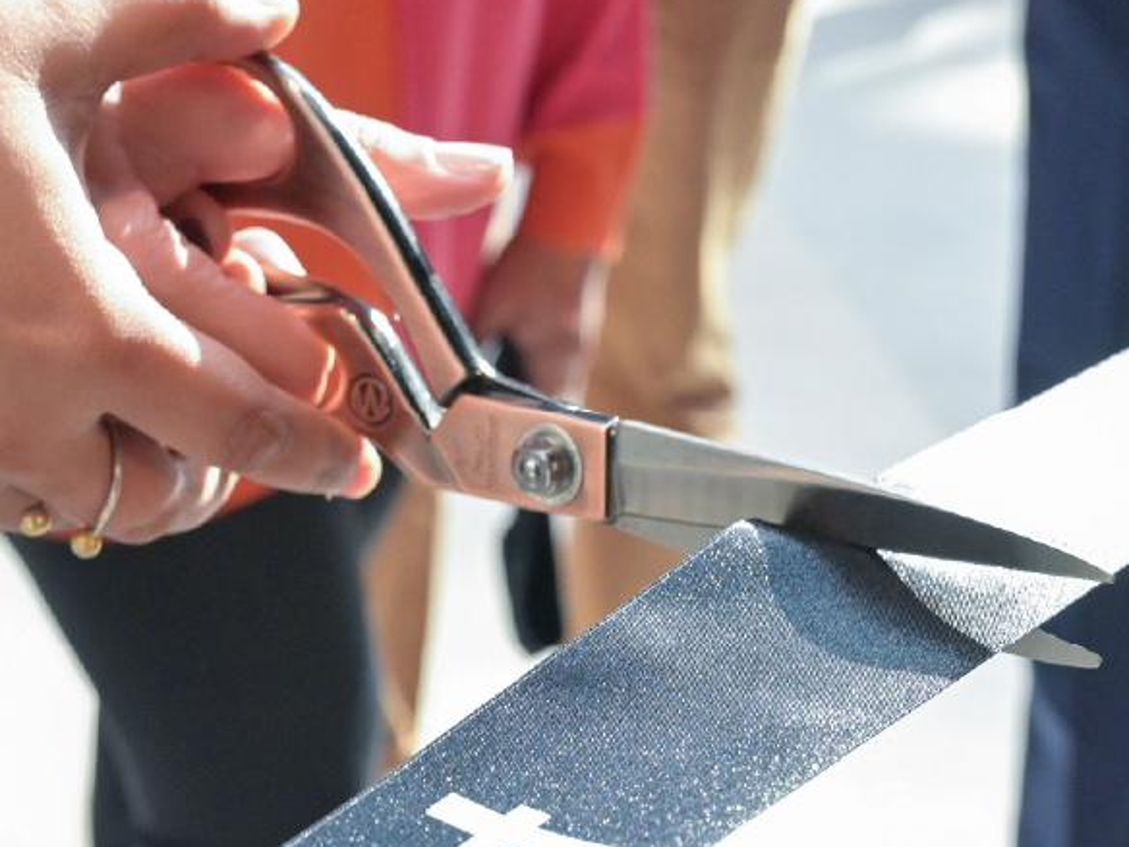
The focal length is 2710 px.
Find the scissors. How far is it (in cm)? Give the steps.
Position in the image: (534, 426)
Endpoints: (225, 200), (1102, 581)
Size in pixels = √((1102 - 225)² + (581 - 200)²) = 956 px
True size ≈ 16.6 cm
Depth = focal length · true size / size in pixels = 2710 · 16.6 / 956 = 47.1 cm
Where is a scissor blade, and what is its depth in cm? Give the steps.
Position in the image: (801, 503)
Endpoints: (607, 470), (1110, 573)
Size in pixels = √((1110 - 607)² + (573 - 470)²) = 513 px
True size ≈ 8.0 cm
Depth = focal length · true size / size in pixels = 2710 · 8.0 / 513 = 42.3 cm
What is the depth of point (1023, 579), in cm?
40.9
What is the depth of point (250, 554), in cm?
61.8
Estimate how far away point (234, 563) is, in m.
0.615
